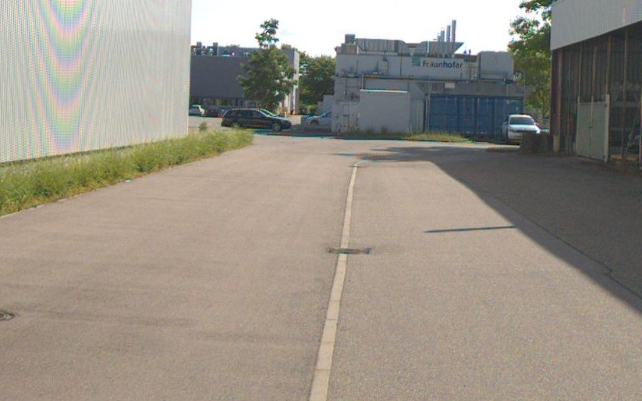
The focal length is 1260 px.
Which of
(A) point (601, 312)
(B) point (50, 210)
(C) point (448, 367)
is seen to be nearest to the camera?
(C) point (448, 367)

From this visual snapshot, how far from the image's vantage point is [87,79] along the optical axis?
31877mm

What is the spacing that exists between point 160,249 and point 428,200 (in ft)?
31.5

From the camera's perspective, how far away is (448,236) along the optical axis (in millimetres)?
16160

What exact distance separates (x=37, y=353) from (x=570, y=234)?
9.61 meters

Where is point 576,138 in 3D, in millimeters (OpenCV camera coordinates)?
(9142, -2081, 44472)

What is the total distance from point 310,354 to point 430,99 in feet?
231

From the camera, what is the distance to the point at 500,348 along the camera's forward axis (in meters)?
8.36

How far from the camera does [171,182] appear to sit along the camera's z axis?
24756 millimetres

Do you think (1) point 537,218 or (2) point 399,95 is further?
(2) point 399,95

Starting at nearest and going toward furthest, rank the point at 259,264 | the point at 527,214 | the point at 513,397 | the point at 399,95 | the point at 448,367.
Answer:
the point at 513,397 → the point at 448,367 → the point at 259,264 → the point at 527,214 → the point at 399,95

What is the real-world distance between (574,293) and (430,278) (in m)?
1.75

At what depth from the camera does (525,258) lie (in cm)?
1336

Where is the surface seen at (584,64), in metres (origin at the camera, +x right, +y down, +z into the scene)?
(10.48, -5.14, 49.33)

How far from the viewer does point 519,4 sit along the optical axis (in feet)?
197

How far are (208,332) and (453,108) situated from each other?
69952 mm

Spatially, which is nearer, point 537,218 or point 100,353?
point 100,353

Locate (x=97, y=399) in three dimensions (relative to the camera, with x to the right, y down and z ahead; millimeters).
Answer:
(-1166, 986, 6813)

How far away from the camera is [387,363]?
7974 millimetres

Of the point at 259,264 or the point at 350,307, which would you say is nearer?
the point at 350,307

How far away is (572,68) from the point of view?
4655 centimetres

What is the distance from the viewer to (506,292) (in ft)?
35.6

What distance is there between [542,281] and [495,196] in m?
11.6
